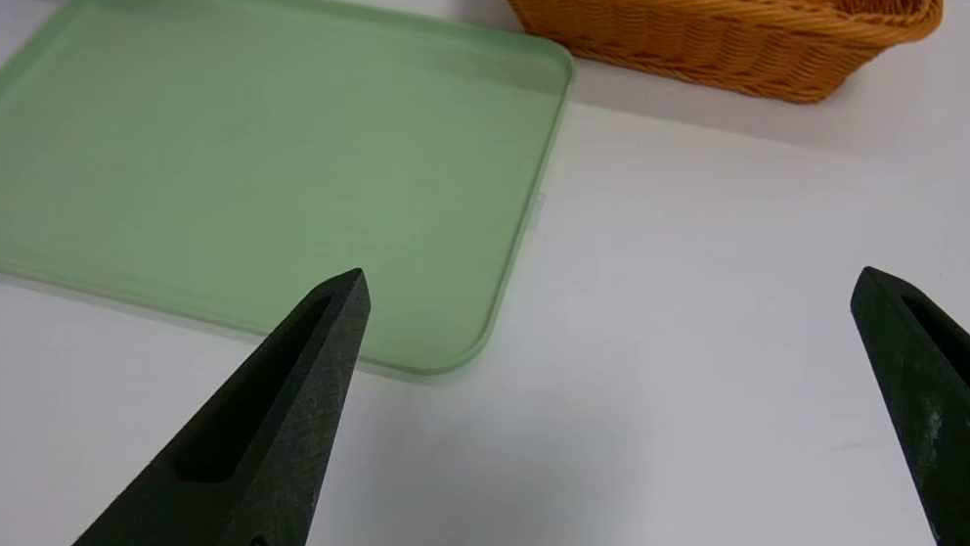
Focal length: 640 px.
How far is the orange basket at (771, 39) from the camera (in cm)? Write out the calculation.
Real span ~ 25.7 cm
Edge pixels: (526, 31), (932, 31)
Span in pixels = 932 - 526 = 406 px
Distance = focal length * real span / span in pixels = 640 * 25.7 / 406 = 40.5 cm
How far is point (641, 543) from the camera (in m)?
0.303
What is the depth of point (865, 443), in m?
0.329
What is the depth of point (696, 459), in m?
0.323
